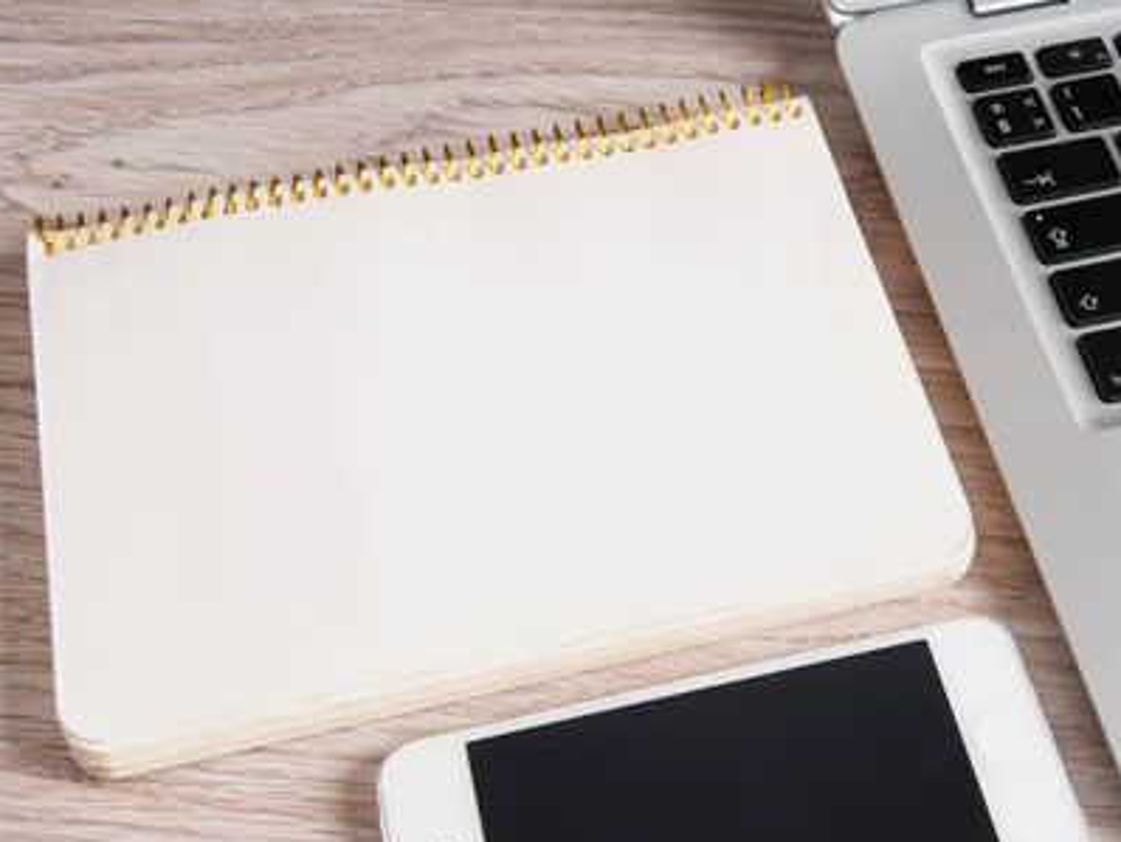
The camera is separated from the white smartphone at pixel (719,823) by 48.2 cm.
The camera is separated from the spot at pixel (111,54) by 60.1 cm.
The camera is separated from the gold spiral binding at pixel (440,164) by 56.6 cm.
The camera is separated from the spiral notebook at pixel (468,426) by 52.2 cm.
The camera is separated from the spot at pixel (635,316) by 54.1 cm.
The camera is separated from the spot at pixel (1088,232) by 55.3 cm.
